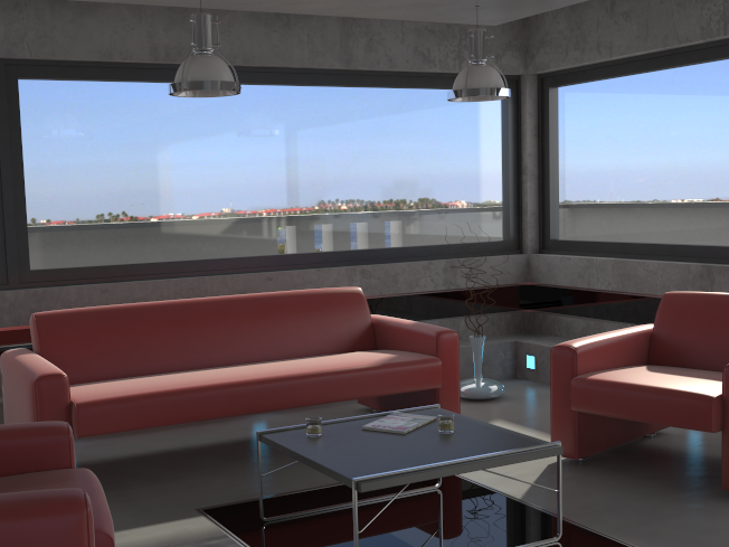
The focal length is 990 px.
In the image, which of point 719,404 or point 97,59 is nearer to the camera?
point 719,404

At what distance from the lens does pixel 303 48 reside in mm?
7323

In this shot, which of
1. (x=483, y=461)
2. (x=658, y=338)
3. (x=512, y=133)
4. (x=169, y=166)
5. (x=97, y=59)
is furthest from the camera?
(x=512, y=133)

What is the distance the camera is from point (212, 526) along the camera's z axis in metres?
4.57

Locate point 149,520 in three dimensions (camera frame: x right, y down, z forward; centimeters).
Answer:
(-103, 118, 467)

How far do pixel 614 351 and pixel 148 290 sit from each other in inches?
124

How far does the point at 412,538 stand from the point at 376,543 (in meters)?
0.17

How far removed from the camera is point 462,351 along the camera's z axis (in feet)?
25.6

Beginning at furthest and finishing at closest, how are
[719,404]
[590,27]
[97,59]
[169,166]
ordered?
[590,27], [169,166], [97,59], [719,404]

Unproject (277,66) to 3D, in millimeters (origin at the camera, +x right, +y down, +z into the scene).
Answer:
(-634, -1508, 7259)

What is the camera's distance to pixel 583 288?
790cm

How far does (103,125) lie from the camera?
6768 millimetres

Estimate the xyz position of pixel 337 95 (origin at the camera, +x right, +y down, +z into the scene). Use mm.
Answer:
(-212, -1362, 7647)

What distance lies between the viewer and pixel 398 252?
7.93 metres

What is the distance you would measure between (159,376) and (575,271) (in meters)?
3.71

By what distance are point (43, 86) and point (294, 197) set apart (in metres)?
1.99

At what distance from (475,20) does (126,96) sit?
2.43 m

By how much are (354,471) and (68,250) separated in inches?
139

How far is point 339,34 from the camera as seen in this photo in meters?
7.46

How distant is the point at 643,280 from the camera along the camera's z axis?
24.1 ft

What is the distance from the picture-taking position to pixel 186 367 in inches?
238

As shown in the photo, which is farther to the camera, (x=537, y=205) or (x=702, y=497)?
(x=537, y=205)
